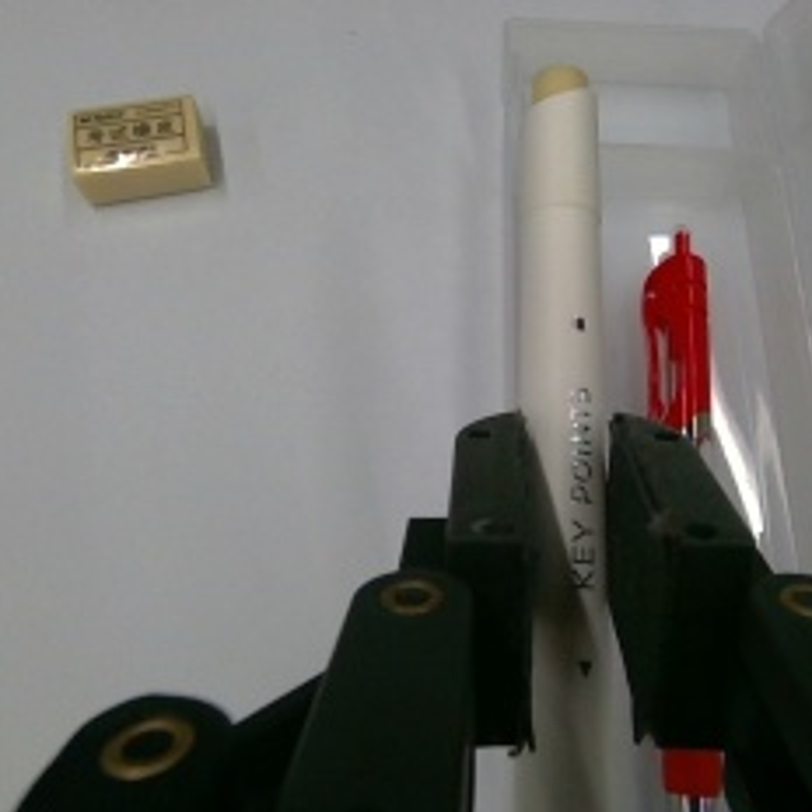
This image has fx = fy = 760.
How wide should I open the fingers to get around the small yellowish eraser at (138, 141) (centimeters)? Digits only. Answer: 3.2
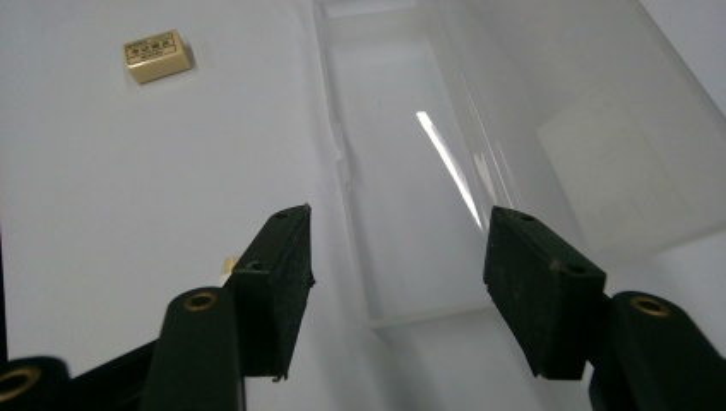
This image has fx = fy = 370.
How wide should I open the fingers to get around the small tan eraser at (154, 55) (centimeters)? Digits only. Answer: 3.3
